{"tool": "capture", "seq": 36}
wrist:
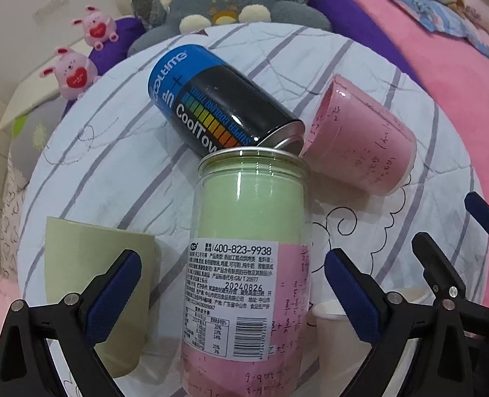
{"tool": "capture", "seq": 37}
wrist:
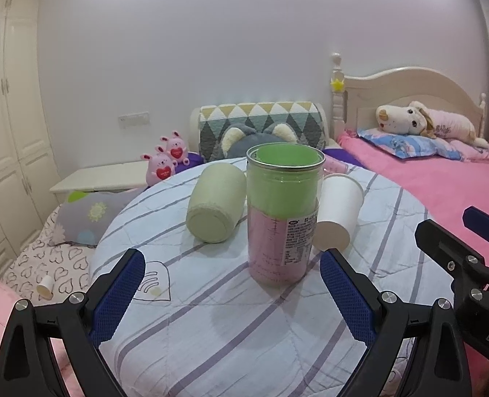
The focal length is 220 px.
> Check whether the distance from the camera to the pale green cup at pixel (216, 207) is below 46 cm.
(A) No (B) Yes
B
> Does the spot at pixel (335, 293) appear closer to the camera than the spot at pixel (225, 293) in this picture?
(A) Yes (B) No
A
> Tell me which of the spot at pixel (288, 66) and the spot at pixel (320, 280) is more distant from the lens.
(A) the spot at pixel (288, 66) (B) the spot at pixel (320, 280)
A
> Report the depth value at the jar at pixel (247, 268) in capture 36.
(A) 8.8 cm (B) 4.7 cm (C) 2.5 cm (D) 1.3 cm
A
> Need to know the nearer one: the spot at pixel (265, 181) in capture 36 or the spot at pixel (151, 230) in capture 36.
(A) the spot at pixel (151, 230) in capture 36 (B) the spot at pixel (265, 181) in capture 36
B
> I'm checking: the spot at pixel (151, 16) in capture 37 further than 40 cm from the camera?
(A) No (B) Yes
B
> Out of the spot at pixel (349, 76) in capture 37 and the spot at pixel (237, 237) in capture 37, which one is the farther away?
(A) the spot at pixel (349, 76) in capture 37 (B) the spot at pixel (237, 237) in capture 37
A
